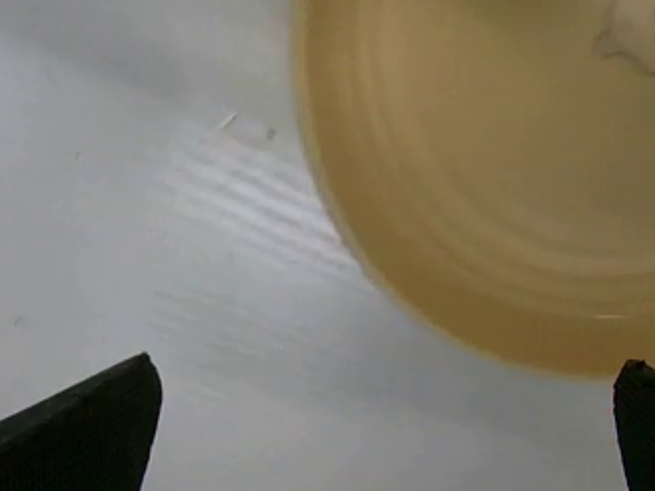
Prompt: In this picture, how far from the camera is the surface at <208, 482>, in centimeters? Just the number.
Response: 26.6

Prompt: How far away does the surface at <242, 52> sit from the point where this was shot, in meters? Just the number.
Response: 0.193

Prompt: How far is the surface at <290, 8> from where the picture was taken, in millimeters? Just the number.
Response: 188

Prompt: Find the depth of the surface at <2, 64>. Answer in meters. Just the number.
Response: 0.190

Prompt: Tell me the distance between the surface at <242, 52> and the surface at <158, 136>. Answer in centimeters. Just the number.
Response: 3.0

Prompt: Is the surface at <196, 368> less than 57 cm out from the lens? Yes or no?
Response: Yes

